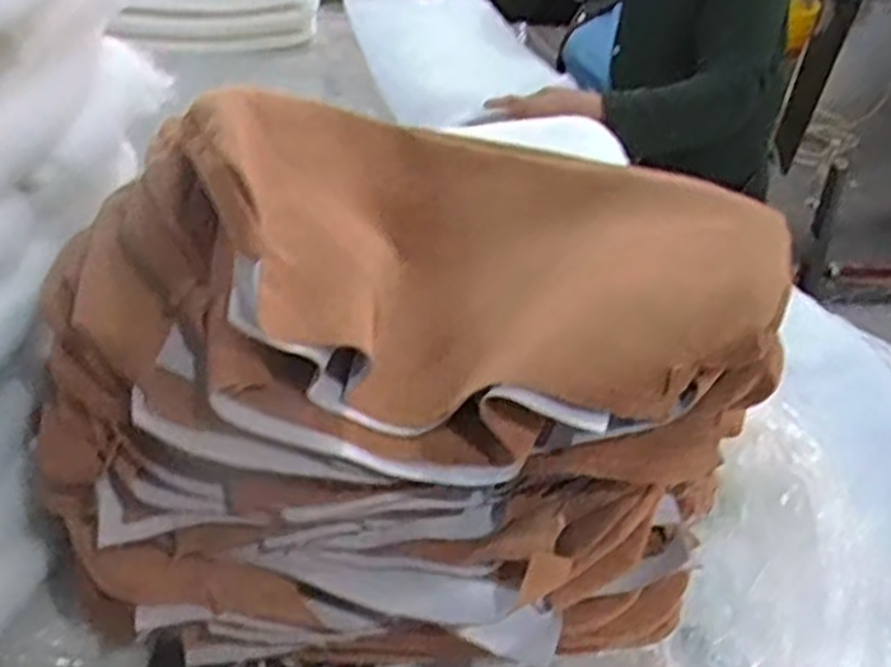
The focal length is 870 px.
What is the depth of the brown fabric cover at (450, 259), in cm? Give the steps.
Endpoints: (183, 154), (792, 279)
Actual span ≈ 42.2 cm
Span in the image = √((792 - 183)² + (279 - 154)²) = 622 px
Depth = focal length · actual span / span in the image = 870 · 42.2 / 622 = 59.0 cm
